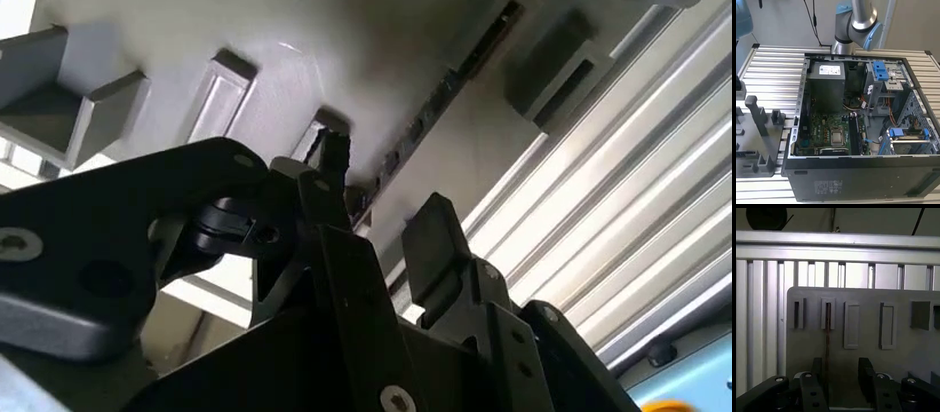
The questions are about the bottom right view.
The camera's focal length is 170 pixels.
[request] Need depth of pixel (825, 227) from the camera.
A. 50 cm
B. 102 cm
C. 209 cm
[reply] B.
[request] Need depth of the grey tray @ (809, 348) from the camera.
A. 33 cm
B. 53 cm
C. 21 cm
[reply] C.
[request] Need depth of pixel (896, 261) from the camera.
A. 23 cm
B. 3 cm
C. 11 cm
D. 5 cm
[reply] A.
[request] Need depth of pixel (926, 355) from the camera.
A. 106 cm
B. 11 cm
C. 49 cm
D. 23 cm
[reply] D.
